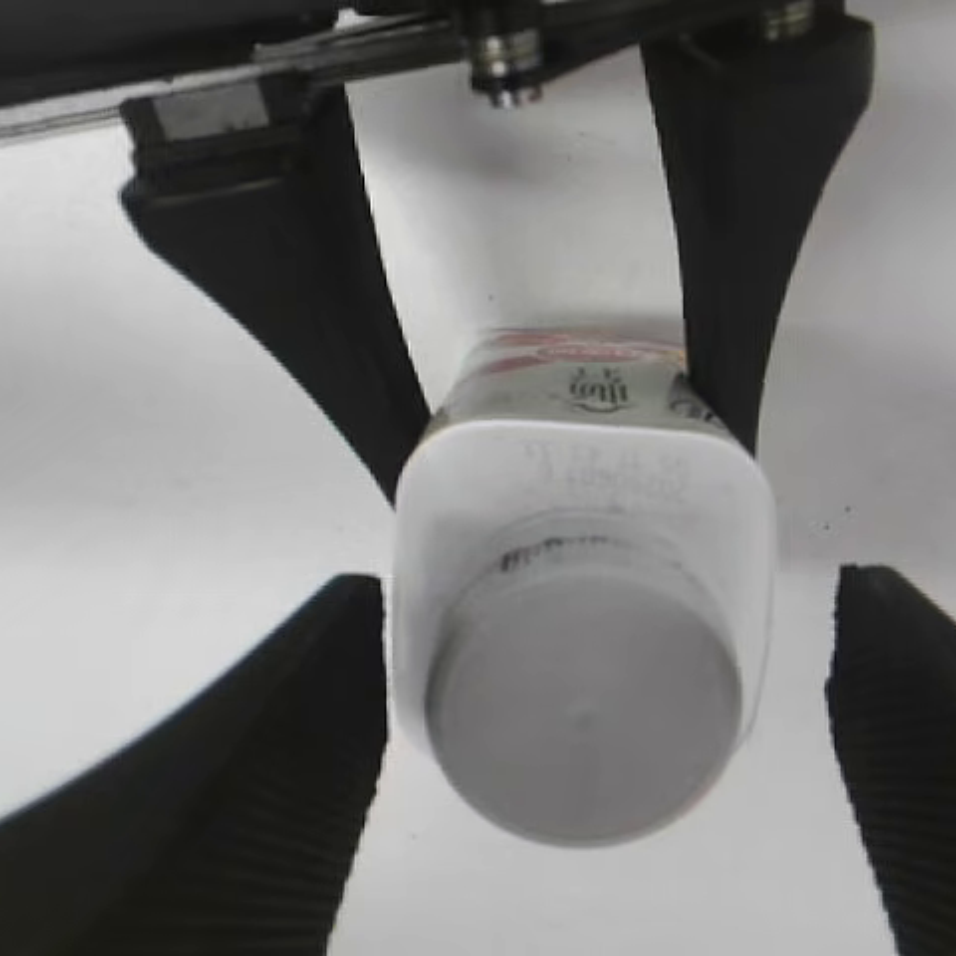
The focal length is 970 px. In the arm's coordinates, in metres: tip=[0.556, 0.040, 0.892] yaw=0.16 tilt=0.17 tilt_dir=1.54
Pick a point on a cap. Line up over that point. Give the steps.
Cap: pixel (580, 717)
Spot straight below the gripper: (614, 646)
Offset right in the picture ~ -0.005 m
Offset up in the picture ~ -0.004 m
Picture right, in the arm's axes = (cos(yaw), sin(yaw)) = (cos(0.16), sin(0.16)) = (0.987, 0.159)
Picture up, in the arm's axes = (-sin(yaw), cos(yaw)) = (-0.159, 0.987)
Move = offset right * picture right + offset up * picture up = -0.005 * (0.987, 0.159) + (-0.004) * (-0.159, 0.987) = (-0.004, -0.005) m
Target = tip + move = (0.556, 0.040) + (-0.004, -0.005) = (0.552, 0.035) m
Distance to move = sqrt((-0.004)**2 + (-0.005)**2) = 0.006 m
Lined up before moving (within 0.02 m)? 0.006 < 0.02, so yes
